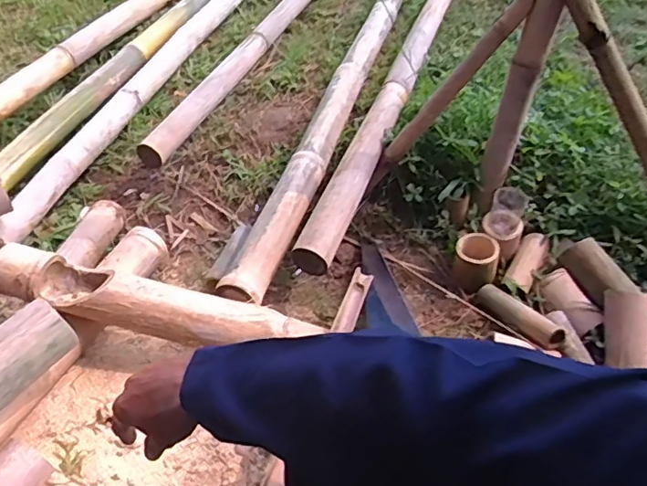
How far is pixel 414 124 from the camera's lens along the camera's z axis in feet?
3.846

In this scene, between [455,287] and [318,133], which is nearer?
[455,287]

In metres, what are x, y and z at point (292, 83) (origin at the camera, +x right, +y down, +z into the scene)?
(-0.090, -0.458, 1.566)

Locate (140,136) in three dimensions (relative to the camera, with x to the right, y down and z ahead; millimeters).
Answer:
(-487, -284, 1424)

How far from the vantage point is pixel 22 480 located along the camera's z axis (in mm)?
718

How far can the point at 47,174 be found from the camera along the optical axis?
1.206m

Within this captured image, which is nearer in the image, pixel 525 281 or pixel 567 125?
pixel 525 281

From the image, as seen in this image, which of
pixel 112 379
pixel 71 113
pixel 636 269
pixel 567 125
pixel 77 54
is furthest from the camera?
pixel 77 54

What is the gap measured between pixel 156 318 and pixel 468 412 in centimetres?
65.8

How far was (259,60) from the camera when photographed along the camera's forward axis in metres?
1.634

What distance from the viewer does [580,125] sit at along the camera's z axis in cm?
116.7

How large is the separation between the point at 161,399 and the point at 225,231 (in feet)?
2.567

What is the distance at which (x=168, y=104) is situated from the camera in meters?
1.498

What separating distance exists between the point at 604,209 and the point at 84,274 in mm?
985

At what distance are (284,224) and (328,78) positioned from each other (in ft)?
2.236

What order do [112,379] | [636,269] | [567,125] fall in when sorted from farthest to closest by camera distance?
[567,125] → [636,269] → [112,379]

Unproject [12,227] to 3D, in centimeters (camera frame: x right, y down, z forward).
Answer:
(-64.9, -3.3, 109.5)

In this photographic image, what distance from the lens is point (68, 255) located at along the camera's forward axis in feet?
3.478

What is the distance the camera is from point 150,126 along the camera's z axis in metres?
1.465

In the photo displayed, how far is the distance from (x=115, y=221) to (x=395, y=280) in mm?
615

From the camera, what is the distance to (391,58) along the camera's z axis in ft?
5.174

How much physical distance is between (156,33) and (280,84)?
0.429 m
